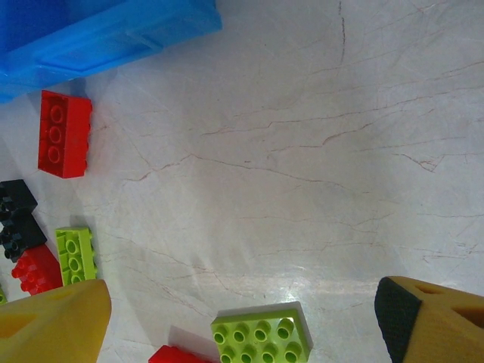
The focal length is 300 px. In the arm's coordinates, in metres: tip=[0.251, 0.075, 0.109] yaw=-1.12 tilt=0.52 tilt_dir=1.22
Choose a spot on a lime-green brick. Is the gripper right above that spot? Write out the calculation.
Lime-green brick: pixel (271, 336)
Going straight down, the gripper lands at: (301, 223)
Error right in the picture ≈ -0.019 m
Error up in the picture ≈ -0.076 m
Picture right, in the arm's axes = (cos(yaw), sin(yaw)) = (cos(-1.12), sin(-1.12)) = (0.436, -0.900)
Picture up, in the arm's axes = (-sin(yaw), cos(yaw)) = (0.900, 0.436)
Move = error right · picture right + error up · picture up = -0.019 · (0.436, -0.900) + (-0.076) · (0.900, 0.436) = (-0.077, -0.016) m
Goal = tip + move = (0.251, 0.075) + (-0.077, -0.016) = (0.174, 0.059) m
Distance to move = √((-0.077)² + (-0.016)²) = 0.079 m
Lined up (within 0.02 m)? 0.079 ≥ 0.02, so no
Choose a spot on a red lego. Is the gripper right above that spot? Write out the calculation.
Red lego: pixel (64, 113)
Going straight down, the gripper lands at: (301, 223)
Error right in the picture ≈ -0.178 m
Error up in the picture ≈ 0.077 m
Picture right, in the arm's axes = (cos(yaw), sin(yaw)) = (cos(-1.12), sin(-1.12)) = (0.436, -0.900)
Picture up, in the arm's axes = (-sin(yaw), cos(yaw)) = (0.900, 0.436)
Move = error right · picture right + error up · picture up = -0.178 · (0.436, -0.900) + 0.077 · (0.900, 0.436) = (-0.008, 0.194) m
Goal = tip + move = (0.251, 0.075) + (-0.008, 0.194) = (0.243, 0.269) m
Distance to move = √((-0.008)² + 0.194²) = 0.194 m
Lined up (within 0.02 m)? 0.194 ≥ 0.02, so no
